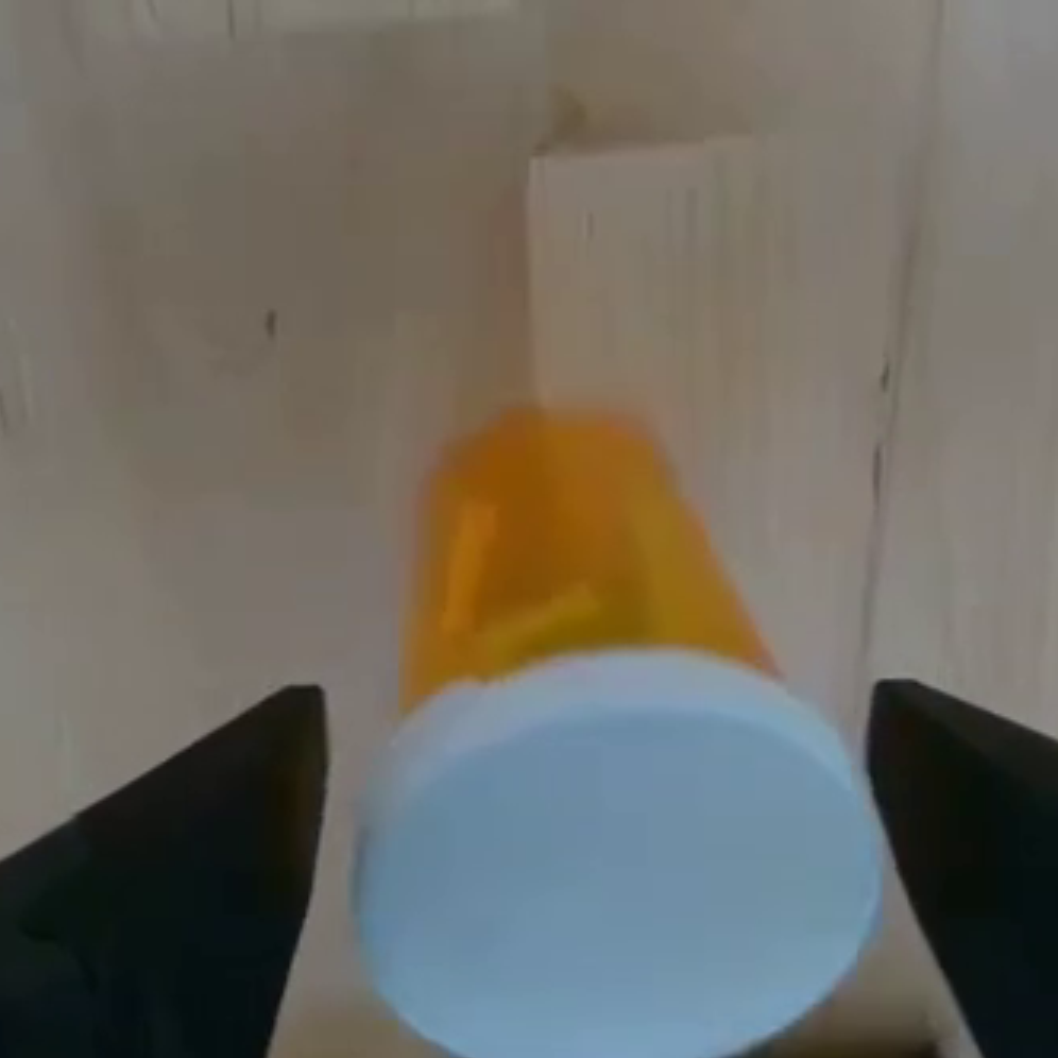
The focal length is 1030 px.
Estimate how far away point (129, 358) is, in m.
0.127
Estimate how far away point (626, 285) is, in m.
0.125
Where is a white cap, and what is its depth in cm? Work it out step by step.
Position in the image: (616, 893)
Endpoints: (358, 866), (881, 866)
Apparent span = 881 - 358 = 523 px
Physical span ~ 3.9 cm
Distance from the camera = focal length * physical span / apparent span = 1030 * 3.9 / 523 = 7.7 cm
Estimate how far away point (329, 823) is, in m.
0.165
